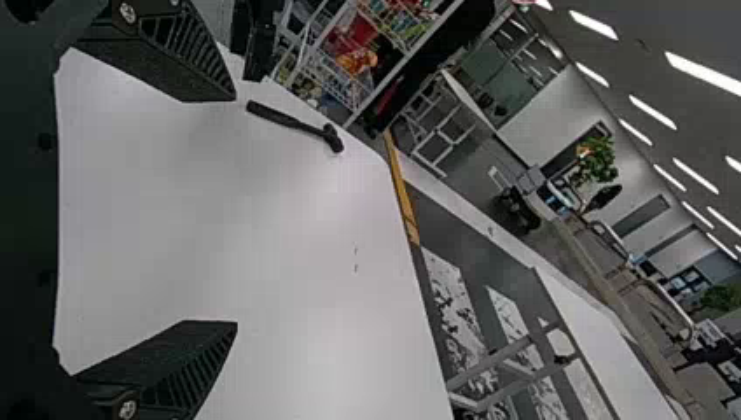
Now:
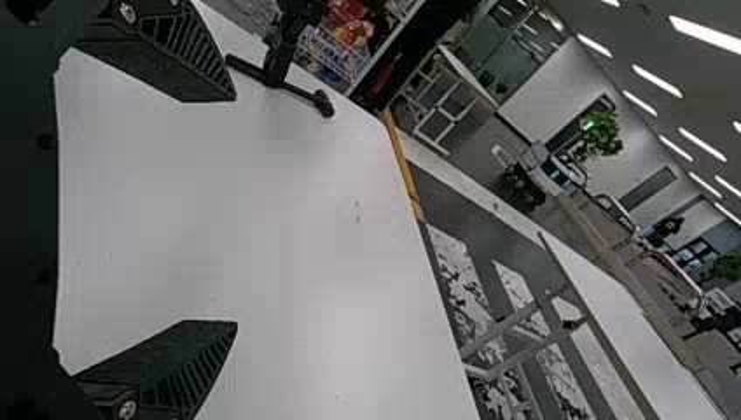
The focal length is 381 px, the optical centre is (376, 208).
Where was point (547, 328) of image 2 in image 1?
[540, 361]
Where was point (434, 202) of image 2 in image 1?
[429, 224]
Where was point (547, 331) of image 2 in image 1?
[540, 364]
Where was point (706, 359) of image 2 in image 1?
[697, 392]
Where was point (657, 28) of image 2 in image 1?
[653, 63]
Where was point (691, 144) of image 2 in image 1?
[684, 175]
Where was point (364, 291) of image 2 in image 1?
[359, 346]
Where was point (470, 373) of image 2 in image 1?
[460, 403]
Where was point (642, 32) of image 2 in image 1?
[638, 64]
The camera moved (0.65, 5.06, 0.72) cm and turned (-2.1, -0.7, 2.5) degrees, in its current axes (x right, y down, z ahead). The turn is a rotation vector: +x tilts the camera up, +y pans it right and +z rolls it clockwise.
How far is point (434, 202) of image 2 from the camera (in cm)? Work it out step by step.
In image 1: (429, 224)
Lens distortion: small
Without the rotation = (429, 224) rotated by (2.1, 0.7, -2.5) degrees = (434, 208)
Parallax in y = 208 - 202 = 6 px, too small to triangulate
Depth by eye ≈ 295.5 cm
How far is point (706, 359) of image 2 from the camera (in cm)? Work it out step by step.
In image 1: (697, 392)
Lens distortion: small
Without the rotation = (697, 392) rotated by (2.1, 0.7, -2.5) degrees = (707, 363)
Parallax in y = 363 - 359 = 4 px, too small to triangulate
Depth by eye ≈ 487.5 cm
